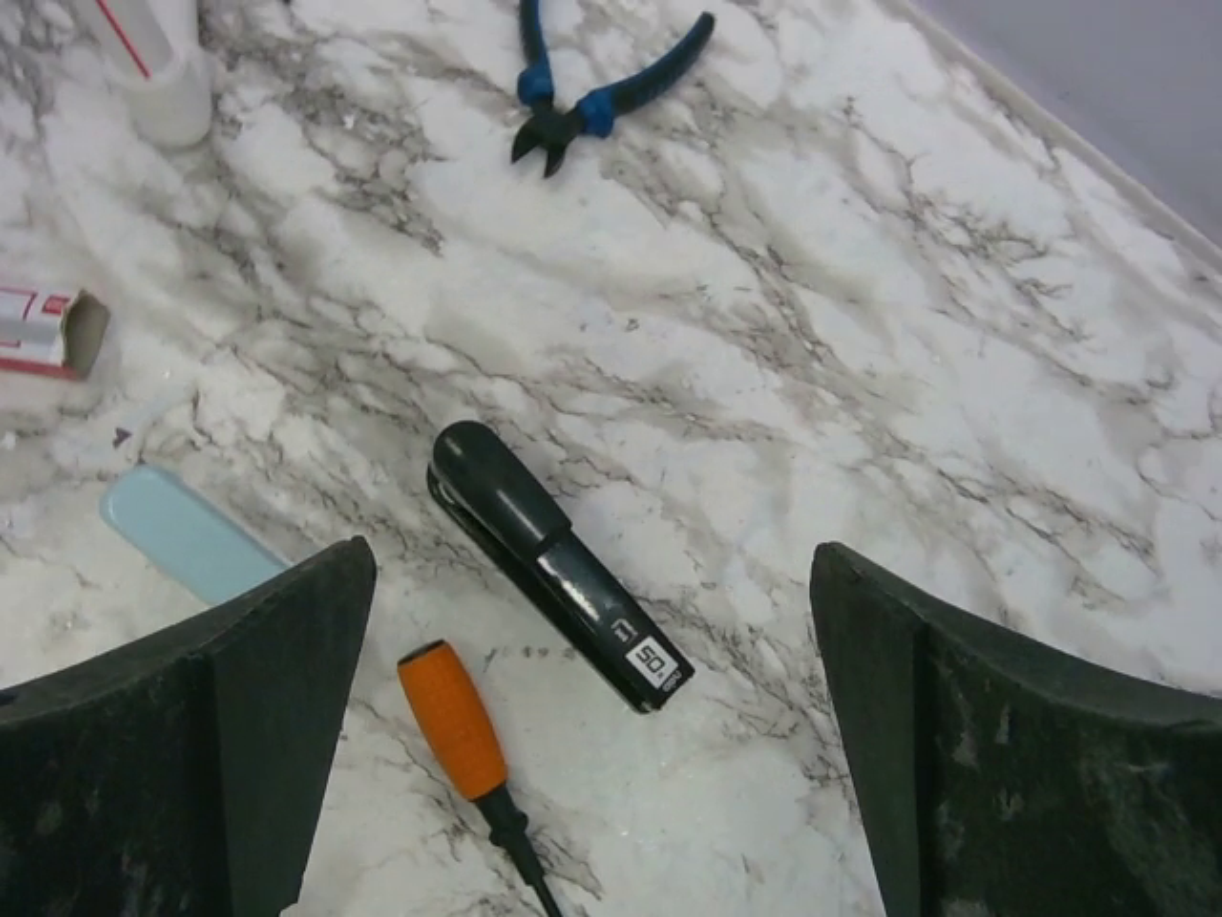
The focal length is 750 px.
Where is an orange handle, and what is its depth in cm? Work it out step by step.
Position in the image: (440, 688)
Opposite edges: (418, 649), (488, 789)
Size in the image = √((488 - 418)² + (789 - 649)²) = 157 px
Real size ≈ 6.3 cm
Distance from the camera = focal length × real size / size in the image = 750 × 6.3 / 157 = 30.1 cm
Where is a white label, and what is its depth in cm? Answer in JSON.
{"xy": [652, 660], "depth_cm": 30.9}
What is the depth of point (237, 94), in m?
0.389
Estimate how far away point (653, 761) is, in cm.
33.3
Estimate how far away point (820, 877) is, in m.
0.330
